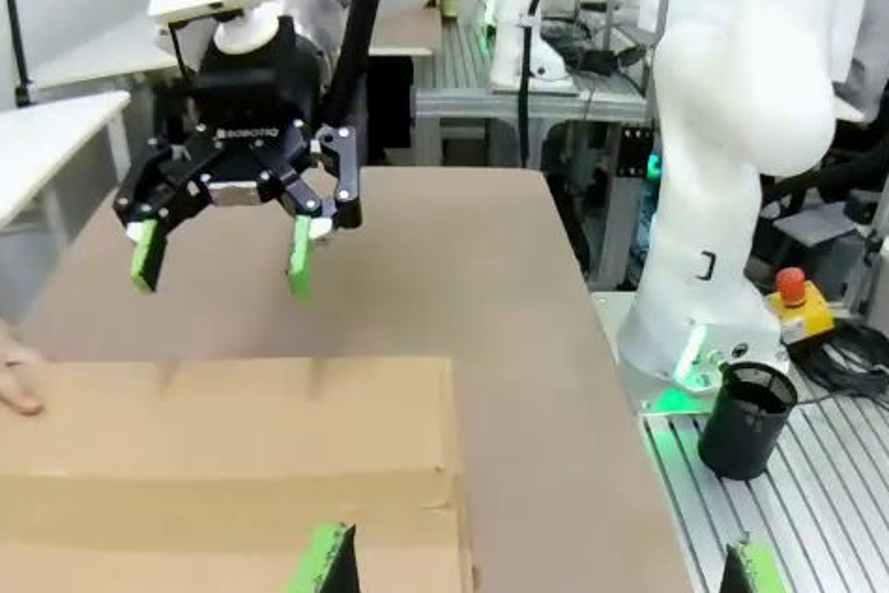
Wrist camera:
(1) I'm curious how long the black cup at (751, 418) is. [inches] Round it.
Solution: Probably 5 inches.
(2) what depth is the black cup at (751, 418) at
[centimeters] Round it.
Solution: Depth: 64 centimeters.
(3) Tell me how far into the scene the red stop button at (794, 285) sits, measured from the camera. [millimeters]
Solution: Roughly 798 millimeters from the viewpoint.
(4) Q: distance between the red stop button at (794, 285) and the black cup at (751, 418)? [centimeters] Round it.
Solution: About 25 centimeters.
